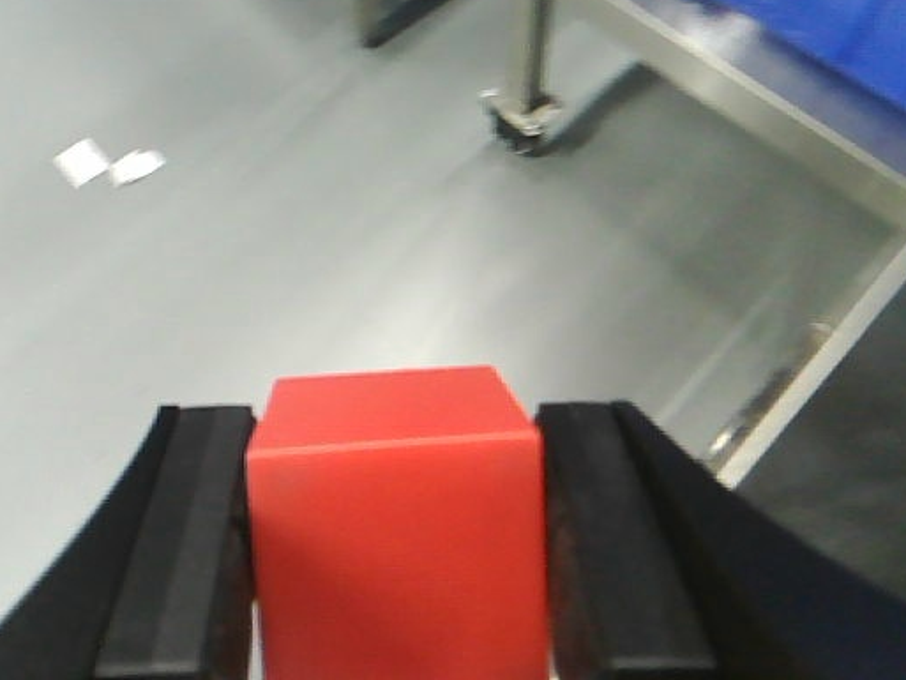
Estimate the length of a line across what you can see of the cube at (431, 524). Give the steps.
Actual size ≈ 3.7 cm
Endpoints: (251, 531), (544, 521)
Size in the image = √((544 − 251)² + (531 − 521)²) = 293 px
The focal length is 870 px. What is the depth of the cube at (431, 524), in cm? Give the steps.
Depth = focal length × actual size / size in the image = 870 × 3.7 / 293 = 11.0 cm
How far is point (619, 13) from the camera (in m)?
0.885
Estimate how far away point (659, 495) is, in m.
0.096
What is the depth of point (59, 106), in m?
1.408
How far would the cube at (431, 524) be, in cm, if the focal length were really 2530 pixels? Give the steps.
Depth = focal length × actual size / size in the image = 2530 × 3.7 / 293 = 31.9 cm
